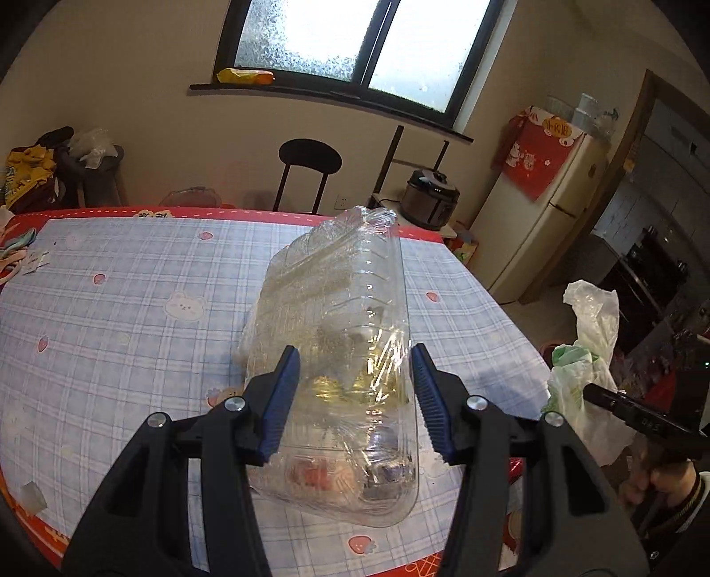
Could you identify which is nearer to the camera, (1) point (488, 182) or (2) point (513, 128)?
(2) point (513, 128)

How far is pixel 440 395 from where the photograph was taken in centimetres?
8.3

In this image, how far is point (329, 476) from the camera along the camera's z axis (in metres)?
0.091

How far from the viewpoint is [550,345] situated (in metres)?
0.569

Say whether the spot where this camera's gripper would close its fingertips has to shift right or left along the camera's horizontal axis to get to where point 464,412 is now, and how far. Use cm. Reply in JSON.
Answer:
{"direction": "right", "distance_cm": 3.4}

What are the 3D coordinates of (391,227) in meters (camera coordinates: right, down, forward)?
(0.023, -0.038, 0.174)

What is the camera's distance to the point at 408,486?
0.291 feet

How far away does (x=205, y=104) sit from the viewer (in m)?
0.843

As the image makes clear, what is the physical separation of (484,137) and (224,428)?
1.931m

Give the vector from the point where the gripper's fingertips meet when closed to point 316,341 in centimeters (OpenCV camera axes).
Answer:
(-2.0, -0.5, 0.9)

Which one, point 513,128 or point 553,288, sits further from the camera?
point 553,288

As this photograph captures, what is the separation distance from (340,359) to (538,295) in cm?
245.9

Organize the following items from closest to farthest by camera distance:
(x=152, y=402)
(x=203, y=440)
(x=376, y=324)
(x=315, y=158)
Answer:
(x=203, y=440), (x=376, y=324), (x=152, y=402), (x=315, y=158)

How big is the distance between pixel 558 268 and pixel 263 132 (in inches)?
87.67

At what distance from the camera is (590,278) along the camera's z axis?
91.84 inches

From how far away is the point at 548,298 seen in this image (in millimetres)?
2217

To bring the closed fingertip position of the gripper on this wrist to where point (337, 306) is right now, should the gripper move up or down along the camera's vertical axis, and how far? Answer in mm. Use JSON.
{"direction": "up", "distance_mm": 23}

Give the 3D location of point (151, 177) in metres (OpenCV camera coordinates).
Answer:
(-0.959, -0.502, 0.944)

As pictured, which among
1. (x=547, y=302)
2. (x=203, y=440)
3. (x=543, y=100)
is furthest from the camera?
(x=547, y=302)

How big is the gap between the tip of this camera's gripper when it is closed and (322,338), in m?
0.019

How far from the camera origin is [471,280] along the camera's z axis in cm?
56.8

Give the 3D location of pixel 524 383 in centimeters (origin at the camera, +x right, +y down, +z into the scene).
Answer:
(29.6, 17.3, 38.9)

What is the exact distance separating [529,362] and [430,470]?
27.9 cm

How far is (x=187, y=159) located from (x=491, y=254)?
6.129 feet

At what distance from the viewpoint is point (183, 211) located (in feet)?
1.597

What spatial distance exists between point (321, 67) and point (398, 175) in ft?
2.527
